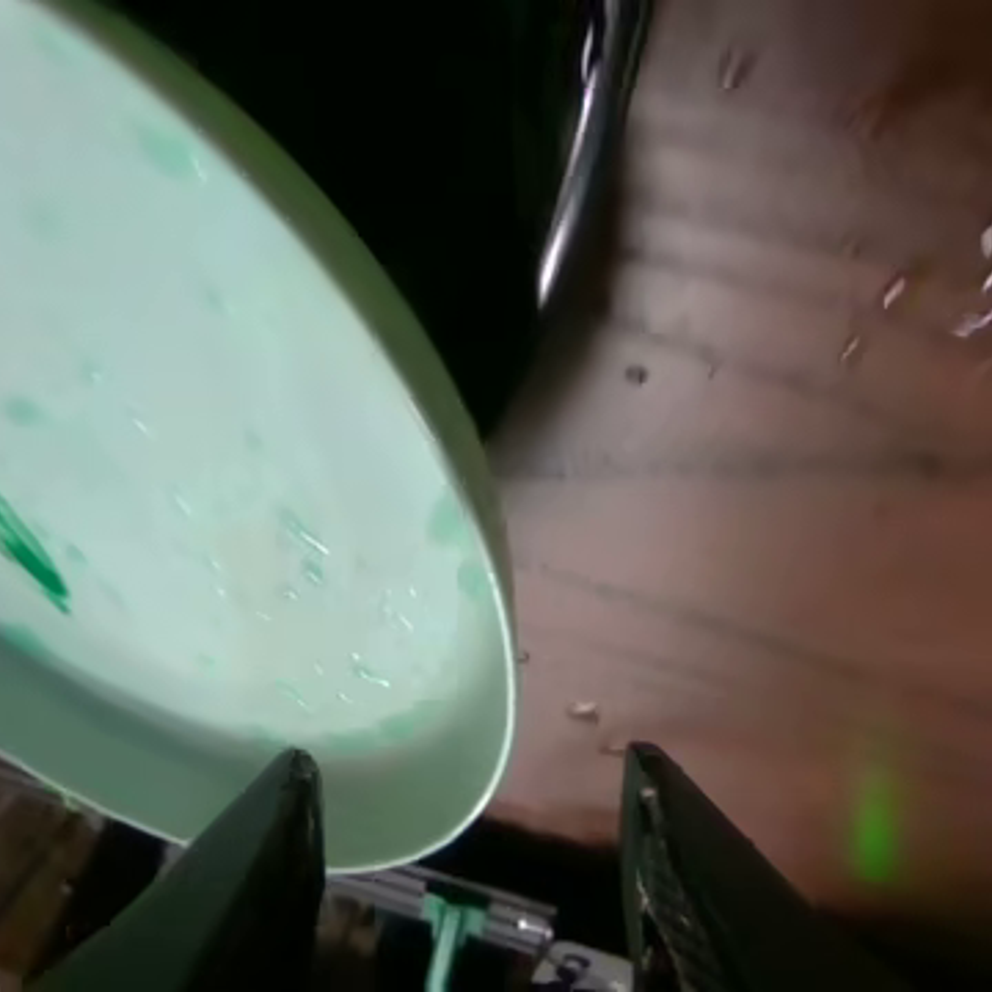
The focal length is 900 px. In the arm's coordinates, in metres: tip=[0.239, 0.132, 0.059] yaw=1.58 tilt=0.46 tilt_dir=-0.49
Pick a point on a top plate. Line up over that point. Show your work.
Top plate: at (1, 332)
Spot straight below the gripper: (563, 388)
Gap right in the image ≈ -0.097 m
Gap up in the image ≈ -0.001 m
Image right, in the arm's axes = (cos(yaw), sin(yaw)) = (cos(1.58), sin(1.58)) = (-0.009, 1.000)
Image up, in the arm's axes = (-sin(yaw), cos(yaw)) = (-1.000, -0.009)
Move = gap right × image right + gap up × image up = -0.097 × (-0.009, 1.000) + (-0.001) × (-1.000, -0.009) = (0.002, -0.097) m
New position = tip + move = (0.239, 0.132) + (0.002, -0.097) = (0.241, 0.035) m
Length of the move = √(0.002² + (-0.097)²) = 0.097 m
Already lined up (within 0.02 m)? 0.097 ≥ 0.02, so no
